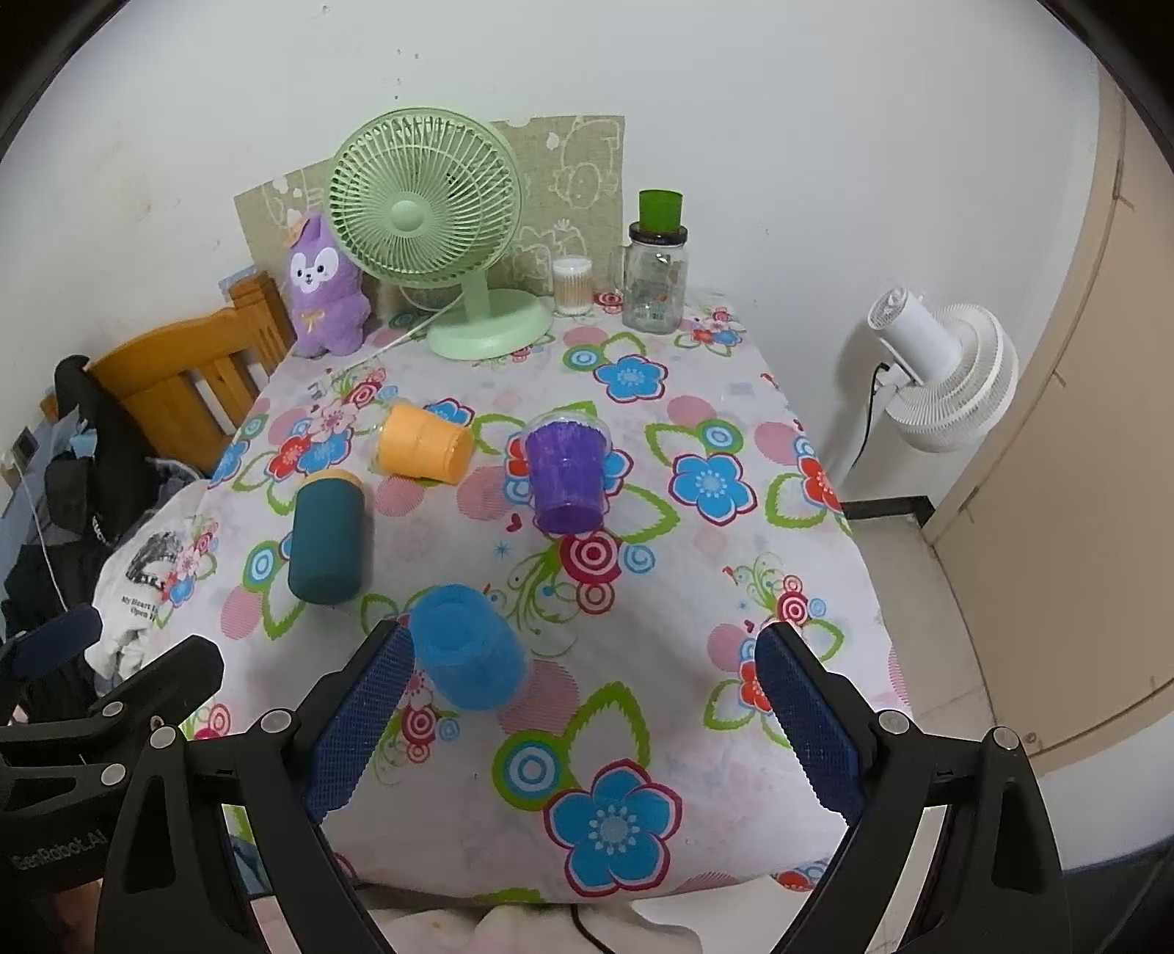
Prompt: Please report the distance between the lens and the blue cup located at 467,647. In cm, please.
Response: I'd say 23.3 centimeters.

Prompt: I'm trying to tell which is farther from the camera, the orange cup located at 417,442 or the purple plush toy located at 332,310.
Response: I'd go with the purple plush toy.

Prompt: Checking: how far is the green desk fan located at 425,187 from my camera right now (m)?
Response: It's roughly 0.328 meters from the lens.

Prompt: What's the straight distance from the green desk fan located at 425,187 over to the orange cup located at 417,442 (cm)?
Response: About 24.6 centimeters.

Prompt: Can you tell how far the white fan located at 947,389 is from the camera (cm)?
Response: Close to 52.6 centimeters.

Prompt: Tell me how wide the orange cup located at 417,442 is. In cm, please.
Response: That'd be about 6.0 centimeters.

